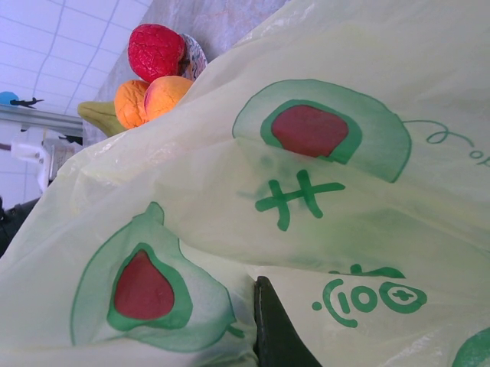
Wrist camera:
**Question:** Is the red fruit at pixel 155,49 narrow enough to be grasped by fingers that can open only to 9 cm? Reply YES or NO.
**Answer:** YES

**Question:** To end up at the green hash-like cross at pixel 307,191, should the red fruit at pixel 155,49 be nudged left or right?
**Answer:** Right

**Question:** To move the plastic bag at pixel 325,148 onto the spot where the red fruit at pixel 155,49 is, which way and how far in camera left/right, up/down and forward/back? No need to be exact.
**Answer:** Left 15 cm, up 13 cm and forward 14 cm

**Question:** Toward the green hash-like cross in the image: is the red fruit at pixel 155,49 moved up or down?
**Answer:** Down

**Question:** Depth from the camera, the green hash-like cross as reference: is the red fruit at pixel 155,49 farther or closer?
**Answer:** Farther

